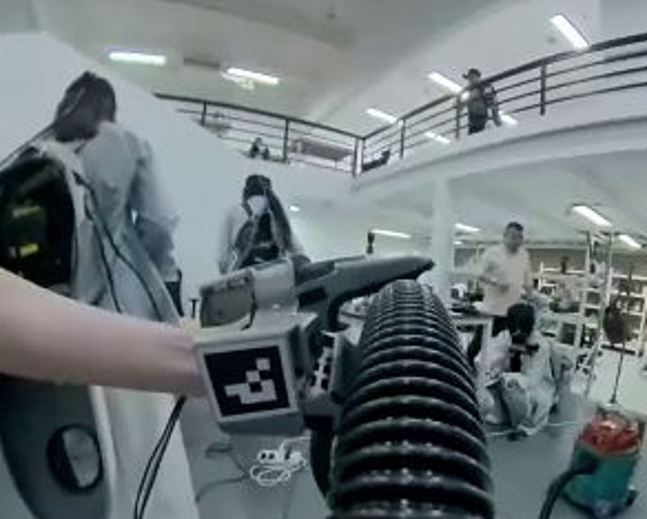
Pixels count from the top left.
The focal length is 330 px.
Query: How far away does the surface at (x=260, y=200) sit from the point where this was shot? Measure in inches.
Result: approximately 85.3 in
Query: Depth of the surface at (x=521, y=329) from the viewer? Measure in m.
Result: approximately 1.729 m
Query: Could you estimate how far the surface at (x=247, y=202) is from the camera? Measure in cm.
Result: approximately 218.8 cm
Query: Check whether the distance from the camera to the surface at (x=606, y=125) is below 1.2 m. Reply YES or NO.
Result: NO
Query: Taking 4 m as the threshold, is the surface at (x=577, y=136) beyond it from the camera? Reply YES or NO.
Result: NO
